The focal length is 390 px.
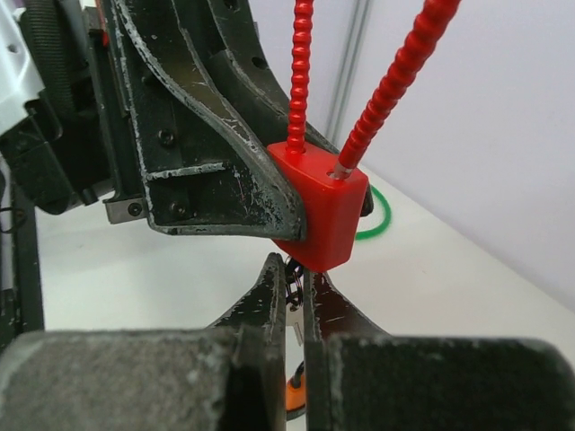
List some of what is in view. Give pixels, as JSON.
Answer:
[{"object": "red cable lock", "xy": [322, 211]}]

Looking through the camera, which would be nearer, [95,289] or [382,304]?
[95,289]

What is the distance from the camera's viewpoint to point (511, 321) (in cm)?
55.5

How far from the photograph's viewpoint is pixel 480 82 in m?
0.693

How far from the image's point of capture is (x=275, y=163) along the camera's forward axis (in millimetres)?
115

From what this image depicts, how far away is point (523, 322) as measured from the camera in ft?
1.833

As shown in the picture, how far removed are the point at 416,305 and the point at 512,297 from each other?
182mm

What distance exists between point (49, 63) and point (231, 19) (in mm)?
128

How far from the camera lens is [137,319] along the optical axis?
0.451 metres

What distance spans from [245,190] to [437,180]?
753 mm

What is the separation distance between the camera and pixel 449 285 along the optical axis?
60.6cm

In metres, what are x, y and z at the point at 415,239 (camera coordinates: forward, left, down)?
(0.711, -0.238, 0.044)

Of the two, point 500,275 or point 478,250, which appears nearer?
point 500,275

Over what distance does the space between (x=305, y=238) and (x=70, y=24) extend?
19.1cm

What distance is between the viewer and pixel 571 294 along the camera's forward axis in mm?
610

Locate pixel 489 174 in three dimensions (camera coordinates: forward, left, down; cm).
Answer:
(70.3, -37.3, -7.6)

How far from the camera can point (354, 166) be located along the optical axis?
0.337 ft

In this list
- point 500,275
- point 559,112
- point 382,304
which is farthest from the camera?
point 500,275
